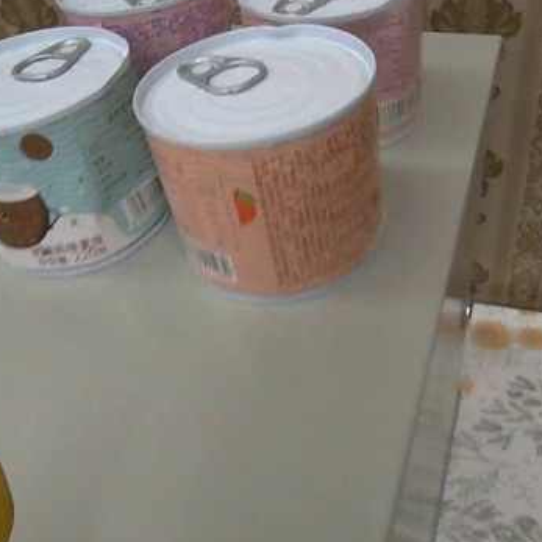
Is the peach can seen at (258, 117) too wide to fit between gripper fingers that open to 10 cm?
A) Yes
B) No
B) No

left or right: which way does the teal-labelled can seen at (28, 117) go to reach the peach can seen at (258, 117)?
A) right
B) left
A) right

